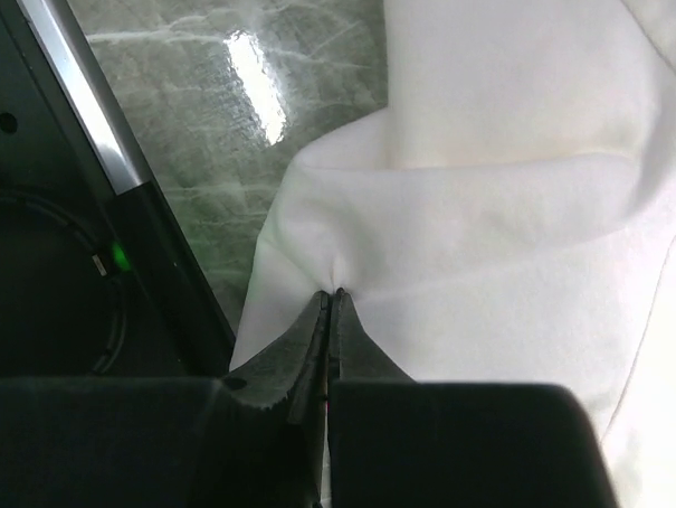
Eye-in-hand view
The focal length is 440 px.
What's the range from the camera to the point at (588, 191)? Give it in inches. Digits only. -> 5.2
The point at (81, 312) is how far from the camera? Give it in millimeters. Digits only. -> 139
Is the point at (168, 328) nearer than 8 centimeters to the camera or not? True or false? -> false
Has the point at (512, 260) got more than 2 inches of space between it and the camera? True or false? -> true
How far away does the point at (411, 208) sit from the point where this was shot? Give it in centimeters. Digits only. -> 13.7
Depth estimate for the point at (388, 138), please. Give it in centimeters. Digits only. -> 13.5
